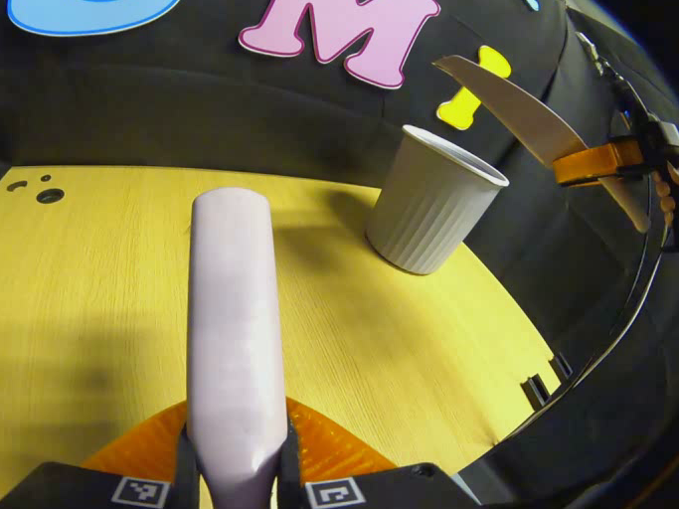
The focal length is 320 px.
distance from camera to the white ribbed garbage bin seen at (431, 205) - 510 millimeters
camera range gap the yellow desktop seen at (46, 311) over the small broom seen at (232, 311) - 126 millimeters
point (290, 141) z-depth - 629 millimeters
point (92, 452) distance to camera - 160 millimeters
